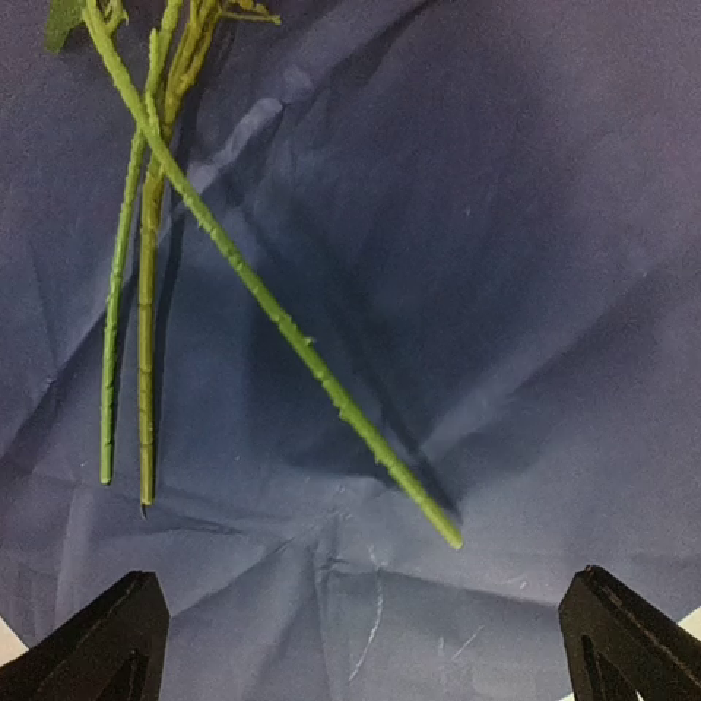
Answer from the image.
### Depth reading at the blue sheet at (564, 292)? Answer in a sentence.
The image puts the blue sheet at (564, 292) at a depth of 6.4 in.

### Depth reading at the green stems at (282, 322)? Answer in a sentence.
The image puts the green stems at (282, 322) at a depth of 7.1 in.

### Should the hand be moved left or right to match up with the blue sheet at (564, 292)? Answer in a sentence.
The lateral correction needed for the blue sheet at (564, 292) is to the right.

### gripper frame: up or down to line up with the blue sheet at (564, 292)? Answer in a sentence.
To aim directly at the blue sheet at (564, 292), the end effector must shift, in its own frame, up.

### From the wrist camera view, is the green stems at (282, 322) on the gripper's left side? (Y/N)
Y

